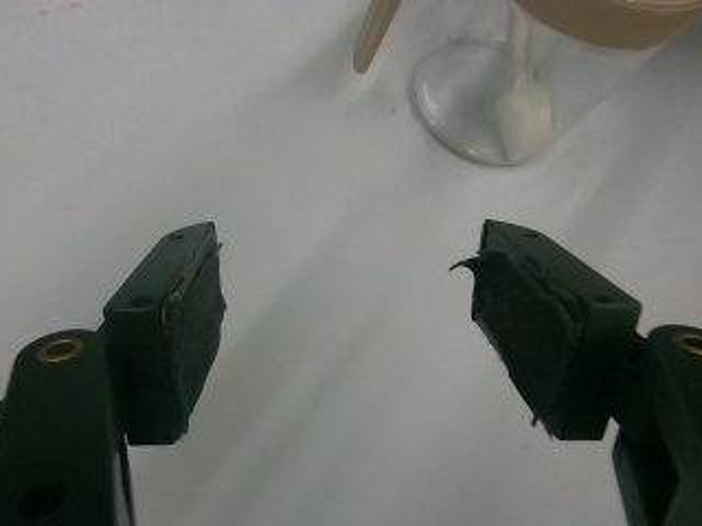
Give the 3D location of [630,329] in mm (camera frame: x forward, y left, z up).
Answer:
(75, -42, -10)

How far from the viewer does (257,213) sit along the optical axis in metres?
0.20

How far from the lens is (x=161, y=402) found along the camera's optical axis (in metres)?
0.07

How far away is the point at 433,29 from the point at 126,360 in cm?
23.9

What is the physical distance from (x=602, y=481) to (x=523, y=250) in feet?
0.47

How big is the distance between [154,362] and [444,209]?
0.543ft

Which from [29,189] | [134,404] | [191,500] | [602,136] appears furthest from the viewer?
[602,136]

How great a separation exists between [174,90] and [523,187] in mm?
165

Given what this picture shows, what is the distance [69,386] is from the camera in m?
0.06

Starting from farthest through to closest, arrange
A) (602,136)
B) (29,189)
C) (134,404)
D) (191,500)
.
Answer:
1. (602,136)
2. (29,189)
3. (191,500)
4. (134,404)

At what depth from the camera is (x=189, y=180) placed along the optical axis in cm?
19.3

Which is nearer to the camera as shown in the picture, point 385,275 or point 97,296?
point 97,296

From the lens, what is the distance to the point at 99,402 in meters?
0.06

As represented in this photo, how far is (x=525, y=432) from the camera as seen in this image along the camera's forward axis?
0.19 meters

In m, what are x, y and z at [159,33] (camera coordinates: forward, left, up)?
(0.214, 0.089, 0.106)

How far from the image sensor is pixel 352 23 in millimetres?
240

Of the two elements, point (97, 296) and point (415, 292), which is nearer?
point (97, 296)

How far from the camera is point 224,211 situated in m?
0.19

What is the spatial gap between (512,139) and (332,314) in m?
0.12

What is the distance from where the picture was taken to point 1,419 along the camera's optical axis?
2.17 inches

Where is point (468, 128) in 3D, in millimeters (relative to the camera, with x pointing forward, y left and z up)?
(230, -55, 64)

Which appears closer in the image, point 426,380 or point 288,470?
point 288,470

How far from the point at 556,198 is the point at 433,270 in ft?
0.25
